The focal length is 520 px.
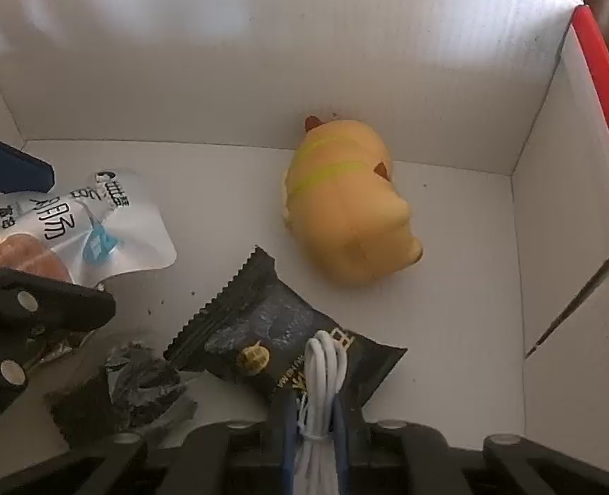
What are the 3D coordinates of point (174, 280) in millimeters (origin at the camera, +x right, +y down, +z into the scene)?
(-56, 14, 220)

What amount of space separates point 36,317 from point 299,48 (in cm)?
14.8

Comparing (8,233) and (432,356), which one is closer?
(8,233)

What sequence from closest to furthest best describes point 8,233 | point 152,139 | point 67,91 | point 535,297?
point 8,233 < point 535,297 < point 67,91 < point 152,139

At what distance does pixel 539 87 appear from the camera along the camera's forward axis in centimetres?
20.3

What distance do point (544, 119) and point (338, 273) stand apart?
0.365 feet

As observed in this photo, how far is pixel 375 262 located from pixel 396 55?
0.087 meters

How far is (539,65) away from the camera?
7.65 inches

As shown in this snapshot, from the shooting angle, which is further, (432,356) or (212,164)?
(212,164)

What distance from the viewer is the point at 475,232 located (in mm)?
234

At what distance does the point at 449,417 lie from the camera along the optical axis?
0.616 ft

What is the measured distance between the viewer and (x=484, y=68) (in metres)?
0.203

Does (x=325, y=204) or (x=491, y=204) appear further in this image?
(x=491, y=204)

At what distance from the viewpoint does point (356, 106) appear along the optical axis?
23.1 cm

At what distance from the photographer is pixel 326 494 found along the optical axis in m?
0.154

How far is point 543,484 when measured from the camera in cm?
6.9

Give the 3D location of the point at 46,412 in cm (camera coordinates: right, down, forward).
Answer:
(-10.5, 6.5, 18.6)

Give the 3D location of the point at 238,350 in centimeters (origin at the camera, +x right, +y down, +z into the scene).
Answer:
(-2.3, 3.5, 17.4)

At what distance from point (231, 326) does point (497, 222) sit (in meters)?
0.135

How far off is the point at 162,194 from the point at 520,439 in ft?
0.667

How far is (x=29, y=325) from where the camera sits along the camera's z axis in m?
0.125

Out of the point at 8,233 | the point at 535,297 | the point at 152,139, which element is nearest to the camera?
the point at 8,233

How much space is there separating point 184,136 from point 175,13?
0.241ft
